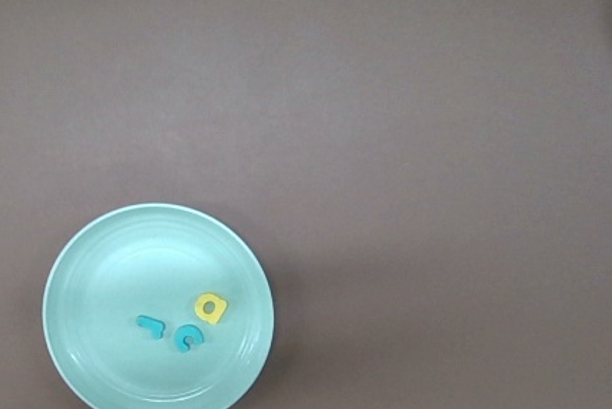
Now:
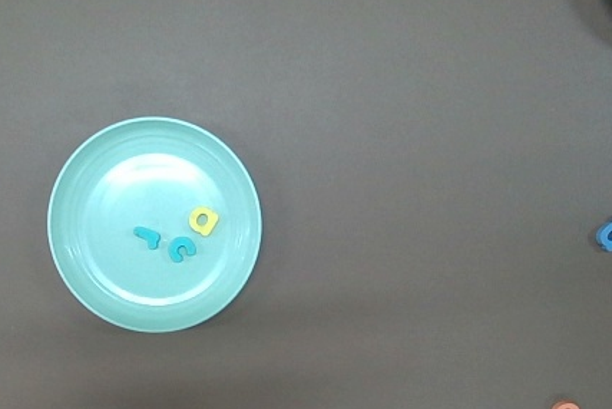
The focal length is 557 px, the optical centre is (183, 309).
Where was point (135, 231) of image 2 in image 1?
[137, 321]
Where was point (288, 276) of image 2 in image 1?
[305, 363]
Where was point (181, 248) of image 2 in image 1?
[187, 338]
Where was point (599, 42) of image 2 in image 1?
out of view
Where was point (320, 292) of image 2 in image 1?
[340, 378]
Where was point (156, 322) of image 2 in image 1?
out of view
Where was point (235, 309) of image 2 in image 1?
[248, 398]
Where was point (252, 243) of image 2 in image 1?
[264, 332]
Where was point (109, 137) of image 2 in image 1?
[105, 224]
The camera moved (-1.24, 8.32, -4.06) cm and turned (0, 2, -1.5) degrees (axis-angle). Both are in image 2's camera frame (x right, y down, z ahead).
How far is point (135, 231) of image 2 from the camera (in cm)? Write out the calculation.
In image 1: (137, 321)
Lens distortion: small
With the camera's turn undone = (137, 321) rotated by (0, -2, 1.5) degrees = (117, 320)
Disparity in y = 320 - 231 = 89 px
Pixels from centre = 320 - 309 = 11 px
Depth = (focal length · move down - pixels from centre · move ahead) / disparity = (557 · 8.32 - 11 · (-4.06)) / 89 = (4634.24 - (-44.66)) / 89 = 4678.9 / 89 = 52.6 cm
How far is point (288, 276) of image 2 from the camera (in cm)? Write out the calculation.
In image 1: (305, 363)
Lens distortion: small
With the camera's turn undone = (305, 363) rotated by (0, -2, 1.5) degrees = (283, 366)
Disparity in y = 366 - 276 = 90 px
Pixels from centre = 366 - 309 = 57 px
Depth = (focal length · move down - pixels from centre · move ahead) / disparity = (557 · 8.32 - 57 · (-4.06)) / 90 = (4634.24 - (-231.42)) / 90 = 4865.66 / 90 = 54.1 cm
